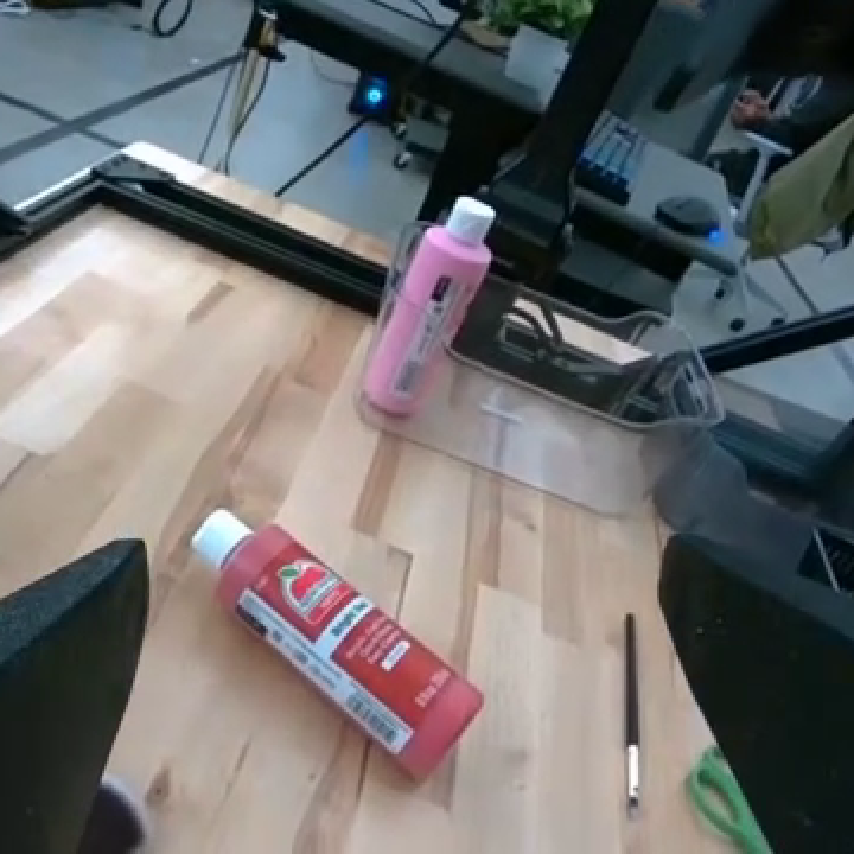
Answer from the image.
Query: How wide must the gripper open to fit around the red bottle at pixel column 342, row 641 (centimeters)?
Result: 4.6 cm.
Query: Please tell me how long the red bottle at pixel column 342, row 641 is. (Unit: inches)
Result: 5.4 in.
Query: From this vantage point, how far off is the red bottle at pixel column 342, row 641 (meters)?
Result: 0.354 m.
